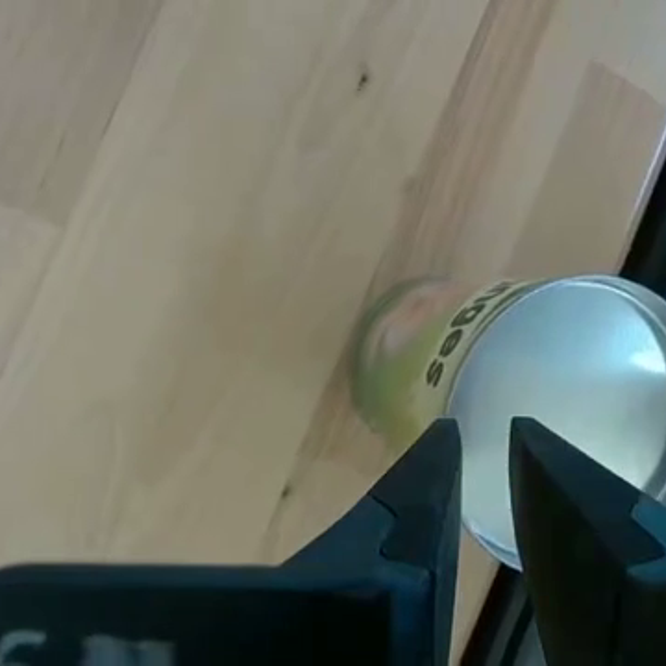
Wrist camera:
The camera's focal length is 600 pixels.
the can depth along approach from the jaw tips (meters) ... 0.027
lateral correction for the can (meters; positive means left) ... -0.023
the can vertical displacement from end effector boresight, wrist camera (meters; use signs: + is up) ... 0.007
